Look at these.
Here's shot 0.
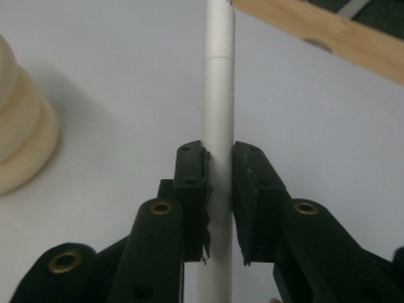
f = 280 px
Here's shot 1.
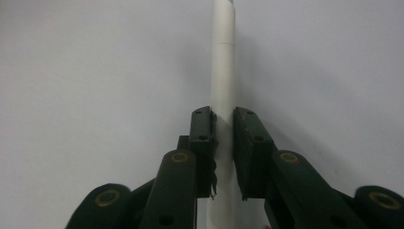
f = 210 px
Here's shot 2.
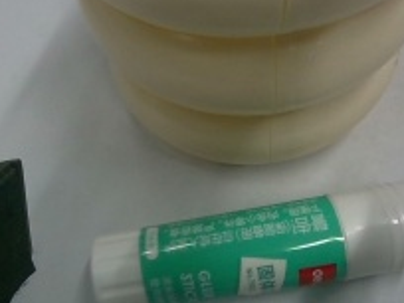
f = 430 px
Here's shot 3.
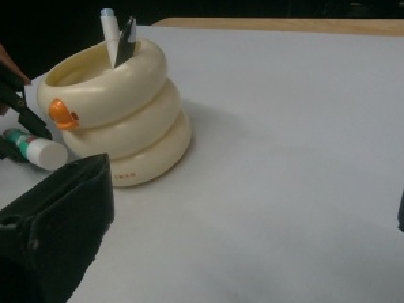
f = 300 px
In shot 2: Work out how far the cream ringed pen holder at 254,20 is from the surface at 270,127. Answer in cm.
4.7cm
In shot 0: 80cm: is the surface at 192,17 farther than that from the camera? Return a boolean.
False
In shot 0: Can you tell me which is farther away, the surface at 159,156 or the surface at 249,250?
The surface at 159,156
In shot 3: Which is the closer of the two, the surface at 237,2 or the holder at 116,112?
The holder at 116,112
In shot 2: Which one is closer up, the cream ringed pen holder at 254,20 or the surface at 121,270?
The cream ringed pen holder at 254,20
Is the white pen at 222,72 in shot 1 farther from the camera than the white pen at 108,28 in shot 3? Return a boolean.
False
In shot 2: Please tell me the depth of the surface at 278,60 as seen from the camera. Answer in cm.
10.1cm
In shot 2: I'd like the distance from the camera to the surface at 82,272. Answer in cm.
14.7cm
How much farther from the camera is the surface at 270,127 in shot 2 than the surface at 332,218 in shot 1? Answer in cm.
8.1cm
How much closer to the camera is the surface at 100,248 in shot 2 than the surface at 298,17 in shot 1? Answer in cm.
2.8cm
